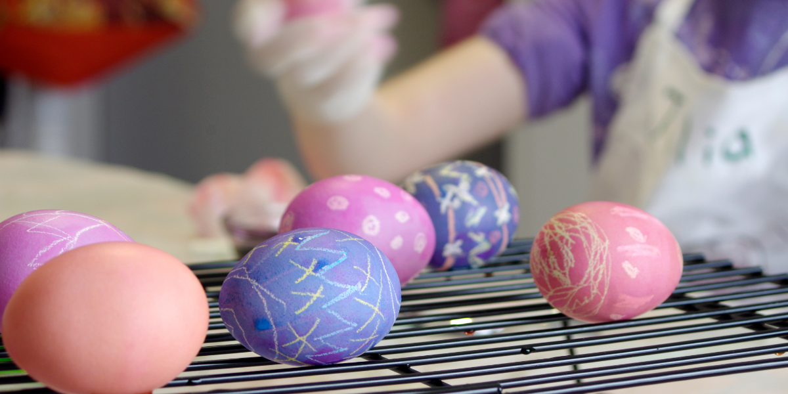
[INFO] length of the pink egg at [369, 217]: 5.2 cm
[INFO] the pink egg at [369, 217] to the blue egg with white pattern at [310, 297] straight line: 6.1 cm
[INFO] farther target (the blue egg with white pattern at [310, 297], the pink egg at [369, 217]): The pink egg
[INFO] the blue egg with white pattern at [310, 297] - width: 4.1 cm
